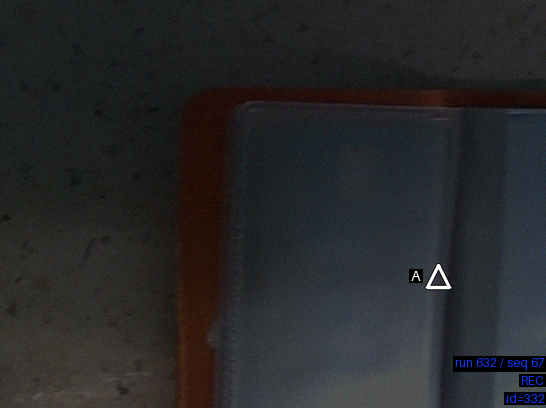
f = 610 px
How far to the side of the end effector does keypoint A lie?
right by 3.9 cm
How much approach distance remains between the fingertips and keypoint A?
4.6 cm
